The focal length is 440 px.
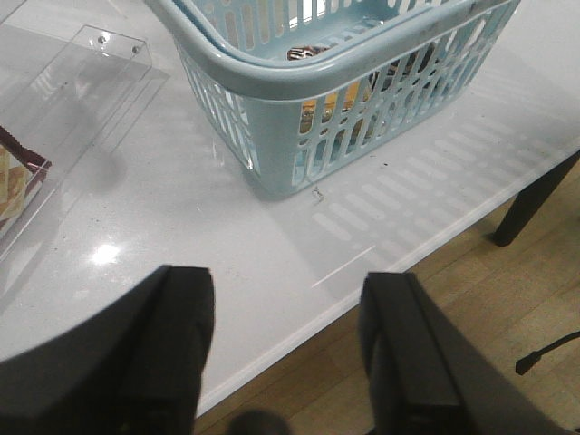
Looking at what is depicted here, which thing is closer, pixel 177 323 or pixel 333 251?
pixel 177 323

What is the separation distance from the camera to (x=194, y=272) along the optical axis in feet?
0.372

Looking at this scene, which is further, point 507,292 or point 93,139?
point 507,292

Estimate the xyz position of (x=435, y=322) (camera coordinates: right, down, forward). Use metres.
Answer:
(0.030, 0.026, 0.093)

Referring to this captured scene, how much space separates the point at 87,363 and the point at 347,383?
1091 millimetres

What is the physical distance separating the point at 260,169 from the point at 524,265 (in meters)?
1.121

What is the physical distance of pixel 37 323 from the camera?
35.8cm

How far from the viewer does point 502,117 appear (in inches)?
18.67

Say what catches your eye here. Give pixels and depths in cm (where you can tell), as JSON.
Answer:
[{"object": "clear tray", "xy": [101, 63]}, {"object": "basket", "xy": [299, 76], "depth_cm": 24.7}]

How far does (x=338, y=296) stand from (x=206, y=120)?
0.233 metres

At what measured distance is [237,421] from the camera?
6.43 inches

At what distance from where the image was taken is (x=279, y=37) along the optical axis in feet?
1.648

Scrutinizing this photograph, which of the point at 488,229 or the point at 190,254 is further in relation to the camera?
the point at 488,229

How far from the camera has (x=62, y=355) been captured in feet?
0.245

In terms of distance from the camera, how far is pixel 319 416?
3.384ft

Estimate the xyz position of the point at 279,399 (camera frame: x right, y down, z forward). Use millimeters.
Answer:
(-26, 473, 1049)

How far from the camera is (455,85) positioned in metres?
0.435

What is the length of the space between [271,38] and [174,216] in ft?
0.752
